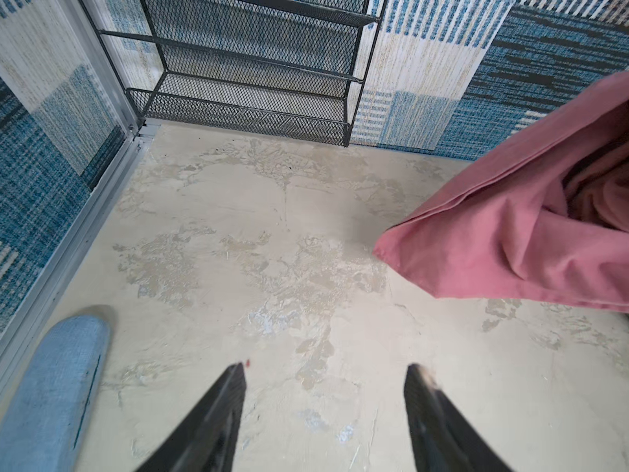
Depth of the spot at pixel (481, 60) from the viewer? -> 0.438 m
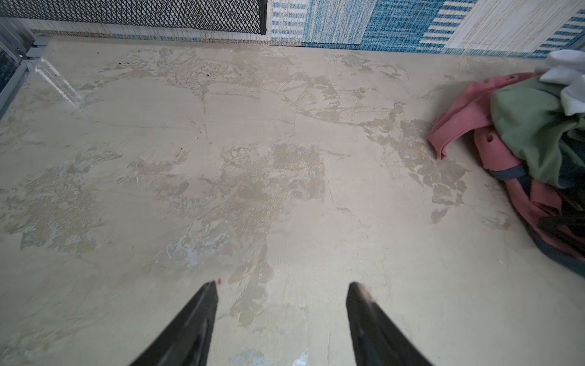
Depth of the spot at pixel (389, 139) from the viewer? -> 0.330 m
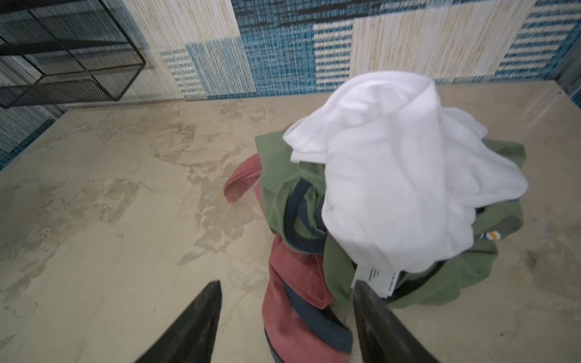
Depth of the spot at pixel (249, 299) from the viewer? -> 0.237 m
